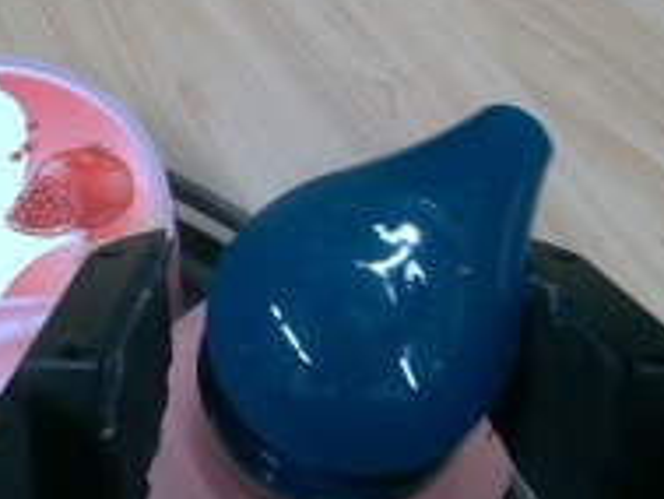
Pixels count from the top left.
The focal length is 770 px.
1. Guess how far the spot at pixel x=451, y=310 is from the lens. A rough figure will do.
3in
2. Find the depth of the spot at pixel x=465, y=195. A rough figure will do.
4in
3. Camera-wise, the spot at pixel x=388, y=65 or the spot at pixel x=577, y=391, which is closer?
the spot at pixel x=577, y=391
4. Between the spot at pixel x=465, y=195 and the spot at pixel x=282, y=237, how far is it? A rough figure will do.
1in
